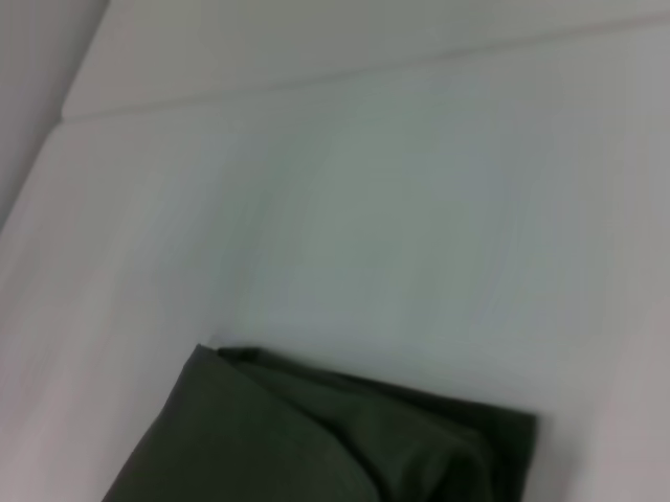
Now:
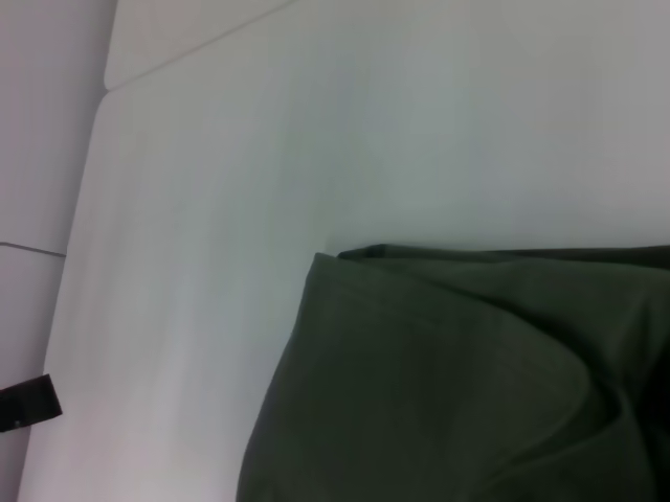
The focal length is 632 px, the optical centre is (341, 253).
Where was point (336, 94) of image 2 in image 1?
[277, 175]
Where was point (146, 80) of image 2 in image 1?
[102, 117]
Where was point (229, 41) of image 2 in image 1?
[190, 103]
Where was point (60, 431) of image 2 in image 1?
out of view
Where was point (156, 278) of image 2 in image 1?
[71, 307]
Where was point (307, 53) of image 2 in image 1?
[258, 133]
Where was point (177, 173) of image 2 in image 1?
[114, 210]
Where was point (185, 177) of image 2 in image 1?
[122, 216]
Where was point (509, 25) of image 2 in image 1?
[427, 154]
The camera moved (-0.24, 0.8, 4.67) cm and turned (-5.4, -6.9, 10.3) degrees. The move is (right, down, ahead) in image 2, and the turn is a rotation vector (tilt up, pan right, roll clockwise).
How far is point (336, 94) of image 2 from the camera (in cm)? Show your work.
Same point in image 1: (277, 175)
Lens distortion: small
Without the rotation = (277, 175) rotated by (5.4, 6.9, -10.3) degrees = (334, 121)
Shift in y = 121 - 94 = 27 px
Pixels from centre = 121 - 253 = -132 px
Depth = (focal length * move down - pixels from centre * move ahead) / shift = (632 * 0.8 - (-132) * 4.67) / 27 = (505.6 - (-616.44)) / 27 = 1122.04 / 27 = 41.6 cm
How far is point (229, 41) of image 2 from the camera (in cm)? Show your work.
Same point in image 1: (190, 103)
Lens distortion: small
Without the rotation = (190, 103) rotated by (5.4, 6.9, -10.3) degrees = (236, 66)
Shift in y = 66 - 41 = 25 px
Pixels from centre = 66 - 253 = -187 px
Depth = (focal length * move down - pixels from centre * move ahead) / shift = (632 * 0.8 - (-187) * 4.67) / 25 = (505.6 - (-873.29)) / 25 = 1378.89 / 25 = 55.2 cm
